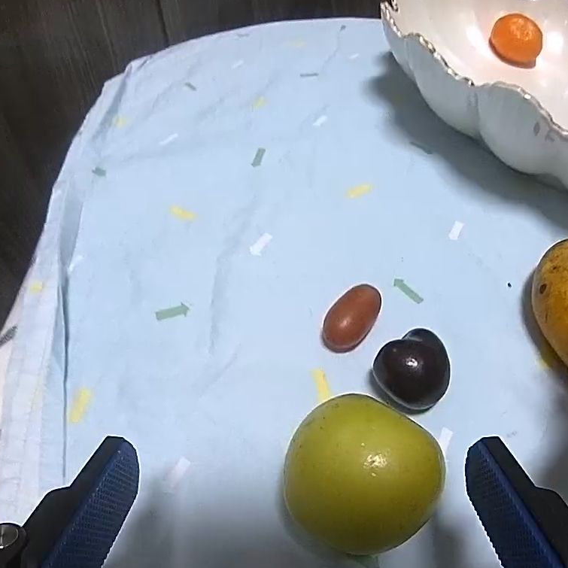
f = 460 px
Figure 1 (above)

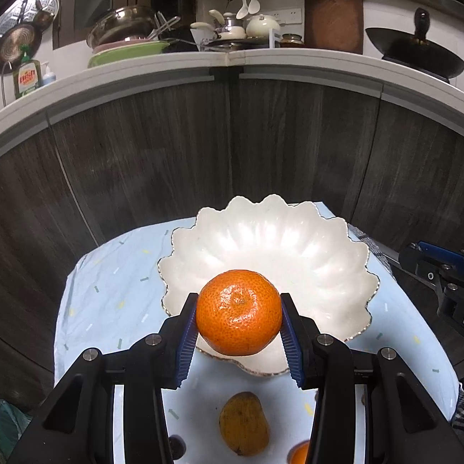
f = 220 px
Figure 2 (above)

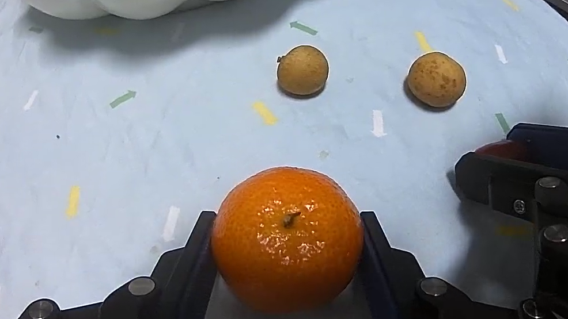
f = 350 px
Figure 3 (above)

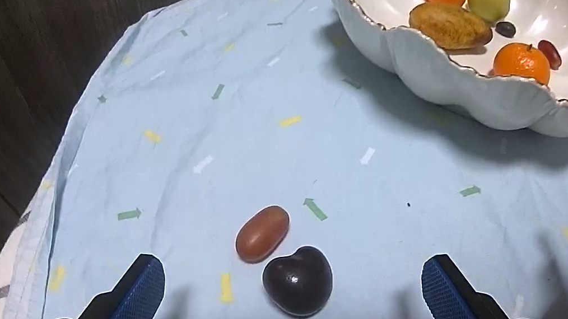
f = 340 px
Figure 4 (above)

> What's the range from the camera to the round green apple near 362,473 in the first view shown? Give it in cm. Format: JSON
{"value_cm": 11.2}
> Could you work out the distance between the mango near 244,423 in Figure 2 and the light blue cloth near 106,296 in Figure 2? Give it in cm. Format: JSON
{"value_cm": 27.5}
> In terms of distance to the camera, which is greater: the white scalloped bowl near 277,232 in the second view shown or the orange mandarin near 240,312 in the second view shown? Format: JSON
{"value": "white scalloped bowl"}
